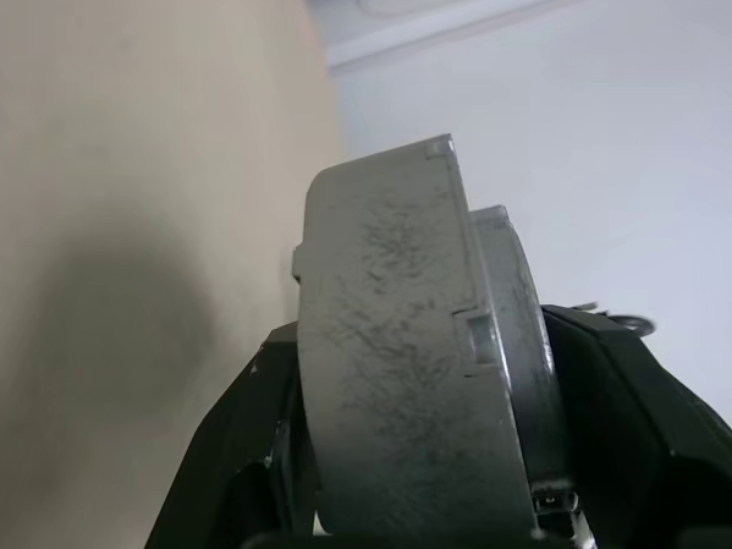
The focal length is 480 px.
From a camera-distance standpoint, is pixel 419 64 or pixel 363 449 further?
pixel 419 64

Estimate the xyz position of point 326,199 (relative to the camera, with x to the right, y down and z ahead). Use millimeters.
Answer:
(-6, -12, 80)

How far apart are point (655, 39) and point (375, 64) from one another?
0.477 meters

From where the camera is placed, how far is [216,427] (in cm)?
6.8

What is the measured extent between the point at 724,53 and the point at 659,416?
980 mm

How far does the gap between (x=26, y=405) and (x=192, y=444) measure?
66 millimetres

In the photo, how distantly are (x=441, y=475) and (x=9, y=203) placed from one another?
0.117m

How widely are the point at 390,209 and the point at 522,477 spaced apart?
0.042 m

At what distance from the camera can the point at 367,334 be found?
66mm

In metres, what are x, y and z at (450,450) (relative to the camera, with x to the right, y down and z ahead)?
(0.011, 0.022, 0.061)

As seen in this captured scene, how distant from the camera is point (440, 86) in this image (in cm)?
82.1

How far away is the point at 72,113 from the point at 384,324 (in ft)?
0.437

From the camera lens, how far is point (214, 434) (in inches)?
2.61

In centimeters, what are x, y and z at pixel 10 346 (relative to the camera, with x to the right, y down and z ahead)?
(-7.9, 1.6, 10.6)

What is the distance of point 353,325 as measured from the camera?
0.067 meters

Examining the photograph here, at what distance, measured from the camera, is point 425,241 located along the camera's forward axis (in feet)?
0.230

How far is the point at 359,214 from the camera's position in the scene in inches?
3.02

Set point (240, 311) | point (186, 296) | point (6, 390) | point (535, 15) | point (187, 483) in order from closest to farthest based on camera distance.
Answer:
1. point (187, 483)
2. point (6, 390)
3. point (186, 296)
4. point (240, 311)
5. point (535, 15)

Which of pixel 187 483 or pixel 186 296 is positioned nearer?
pixel 187 483

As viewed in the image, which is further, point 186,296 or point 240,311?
point 240,311

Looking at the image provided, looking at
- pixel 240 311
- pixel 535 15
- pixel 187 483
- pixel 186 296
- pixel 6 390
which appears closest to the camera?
pixel 187 483

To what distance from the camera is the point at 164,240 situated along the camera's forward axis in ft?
0.591

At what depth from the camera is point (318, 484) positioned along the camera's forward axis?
0.222 ft
